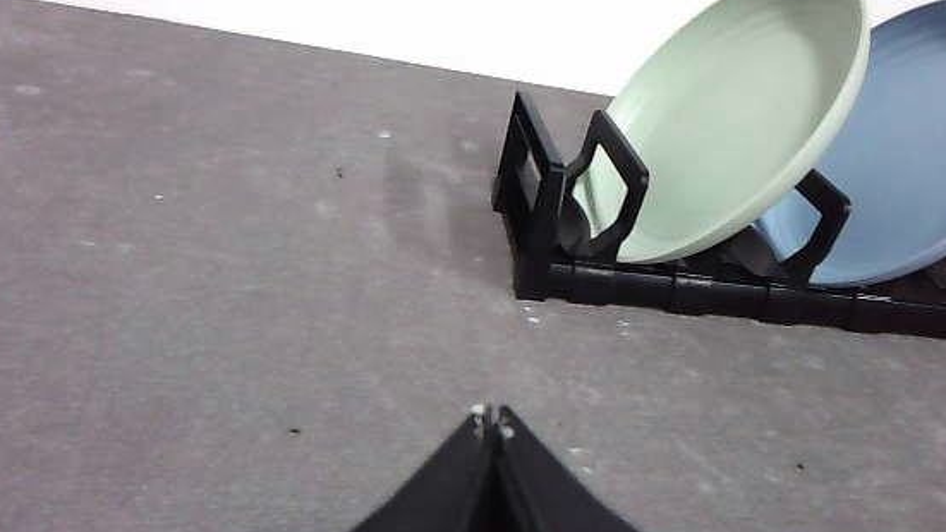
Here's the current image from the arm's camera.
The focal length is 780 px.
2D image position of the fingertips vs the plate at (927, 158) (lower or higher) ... Lower.
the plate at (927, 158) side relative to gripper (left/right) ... Right.
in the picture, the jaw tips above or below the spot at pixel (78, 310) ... Below.
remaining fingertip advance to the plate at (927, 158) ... 34.1 cm.
